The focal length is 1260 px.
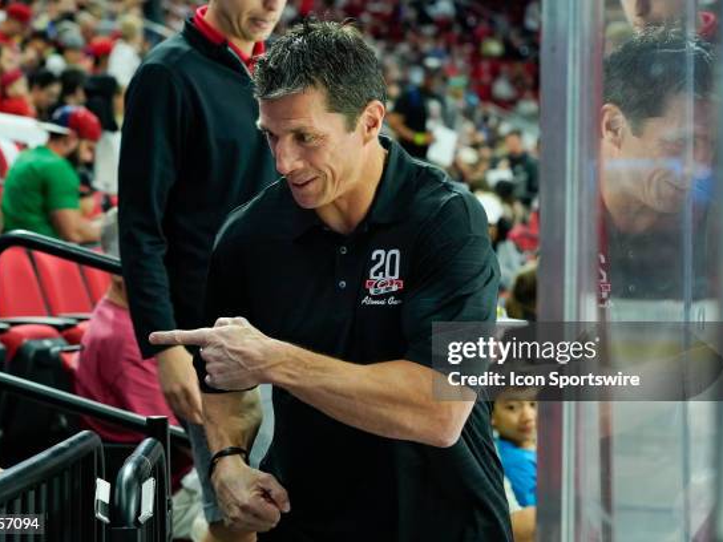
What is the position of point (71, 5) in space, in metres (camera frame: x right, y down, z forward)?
(-2.79, -2.54, 12.10)

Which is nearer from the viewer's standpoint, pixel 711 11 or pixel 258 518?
pixel 711 11

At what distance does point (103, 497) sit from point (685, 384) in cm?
89

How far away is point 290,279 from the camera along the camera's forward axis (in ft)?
7.00

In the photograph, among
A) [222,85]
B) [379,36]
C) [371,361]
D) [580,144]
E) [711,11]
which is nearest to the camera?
[711,11]

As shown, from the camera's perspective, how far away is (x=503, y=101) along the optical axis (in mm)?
22005

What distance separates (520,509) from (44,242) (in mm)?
1590

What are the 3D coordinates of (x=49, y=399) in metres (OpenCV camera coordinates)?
(-0.89, 0.37, 3.62)

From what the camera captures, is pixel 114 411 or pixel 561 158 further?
pixel 114 411

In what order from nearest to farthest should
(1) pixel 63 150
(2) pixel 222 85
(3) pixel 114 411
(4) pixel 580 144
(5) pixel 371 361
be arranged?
(4) pixel 580 144 < (5) pixel 371 361 < (2) pixel 222 85 < (3) pixel 114 411 < (1) pixel 63 150

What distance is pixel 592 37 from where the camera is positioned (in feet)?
5.75

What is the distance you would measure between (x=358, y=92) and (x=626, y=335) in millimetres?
638

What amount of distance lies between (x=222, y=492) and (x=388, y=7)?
67.2ft

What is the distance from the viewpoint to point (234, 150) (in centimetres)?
275

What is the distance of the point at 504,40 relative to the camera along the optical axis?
23.5m

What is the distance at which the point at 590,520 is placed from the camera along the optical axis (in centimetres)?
173

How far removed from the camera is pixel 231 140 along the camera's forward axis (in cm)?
275

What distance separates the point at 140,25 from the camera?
37.1 feet

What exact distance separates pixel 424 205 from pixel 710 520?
115 centimetres

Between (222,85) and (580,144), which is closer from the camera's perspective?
(580,144)

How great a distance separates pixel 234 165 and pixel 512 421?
4.04ft

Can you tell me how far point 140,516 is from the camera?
1.87 metres

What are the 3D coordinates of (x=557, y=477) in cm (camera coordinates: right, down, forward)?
(27, 29, 175)
